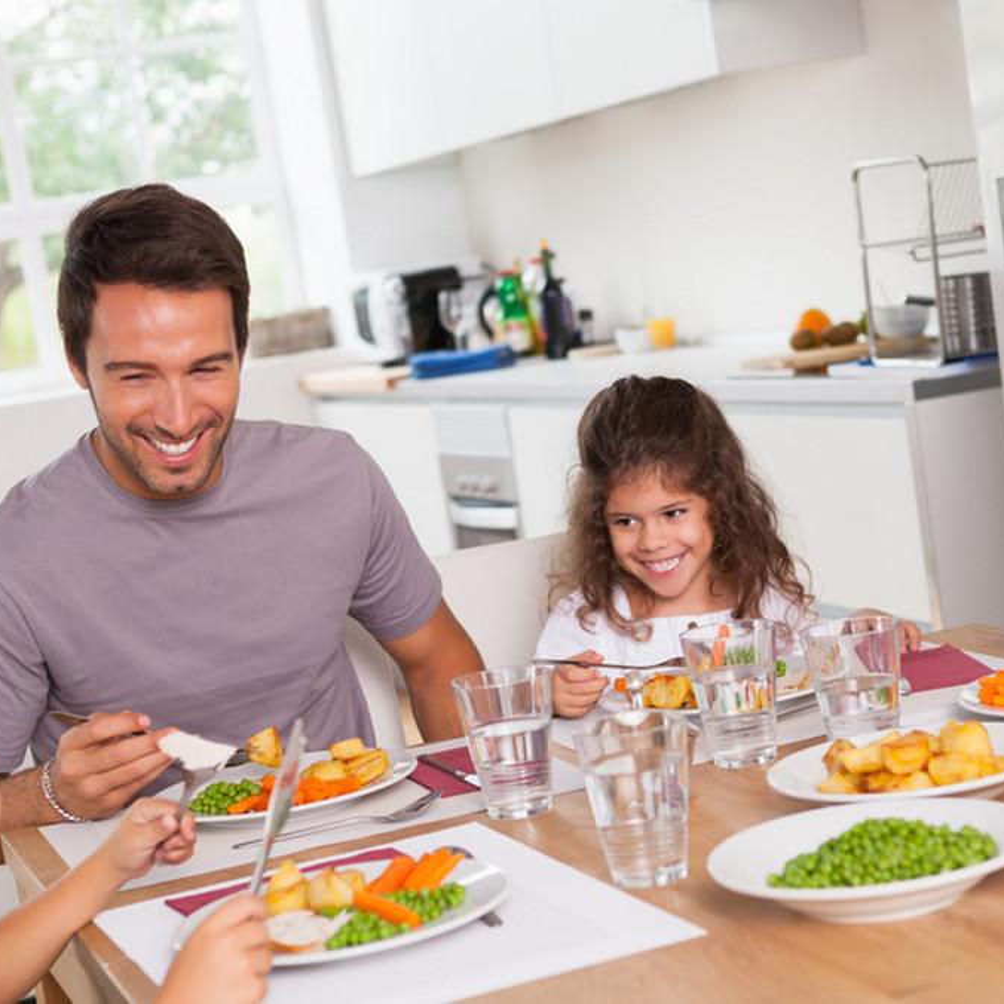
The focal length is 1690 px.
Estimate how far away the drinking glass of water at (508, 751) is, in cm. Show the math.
Edges: (504, 667), (503, 819)
True size ≈ 12.5 cm
Apparent size = sqrt((504 - 503)^2 + (819 - 667)^2) = 152 px
Depth = focal length * true size / apparent size = 1690 * 12.5 / 152 = 139.0 cm
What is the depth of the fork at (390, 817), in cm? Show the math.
Edges: (234, 849), (443, 794)
True size ≈ 18.7 cm
Apparent size = sqrt((443 - 234)^2 + (849 - 794)^2) = 216 px
Depth = focal length * true size / apparent size = 1690 * 18.7 / 216 = 146.3 cm
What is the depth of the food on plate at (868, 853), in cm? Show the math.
Edges: (769, 877), (997, 853)
True size ≈ 14.2 cm
Apparent size = sqrt((997 - 769)^2 + (877 - 853)^2) = 229 px
Depth = focal length * true size / apparent size = 1690 * 14.2 / 229 = 104.8 cm
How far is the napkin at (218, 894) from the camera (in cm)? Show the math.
Edges: (170, 909), (397, 849)
True size ≈ 18.0 cm
Apparent size = sqrt((397 - 170)^2 + (909 - 849)^2) = 235 px
Depth = focal length * true size / apparent size = 1690 * 18.0 / 235 = 129.4 cm
